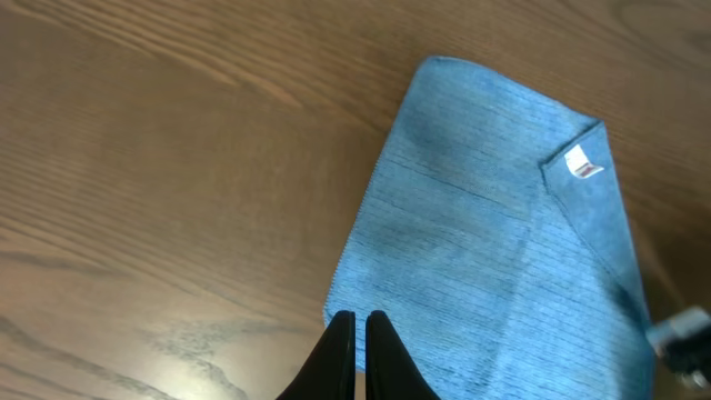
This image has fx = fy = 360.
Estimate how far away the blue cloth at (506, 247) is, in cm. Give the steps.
Actual size ≈ 28.2 cm
Edge pixels: (365, 198), (642, 295)
Size in pixels = √((642 - 365)² + (295 - 198)²) = 293 px
Depth = focal length × actual size / size in pixels = 360 × 28.2 / 293 = 34.6 cm
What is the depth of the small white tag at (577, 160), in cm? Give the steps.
Actual size ≈ 3.3 cm
Edge pixels: (568, 151), (591, 175)
Size in pixels = √((591 - 568)² + (175 - 151)²) = 33 px
Depth = focal length × actual size / size in pixels = 360 × 3.3 / 33 = 36.0 cm
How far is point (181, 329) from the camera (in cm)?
27.9
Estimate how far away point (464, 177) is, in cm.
34.0
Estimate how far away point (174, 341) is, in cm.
27.6
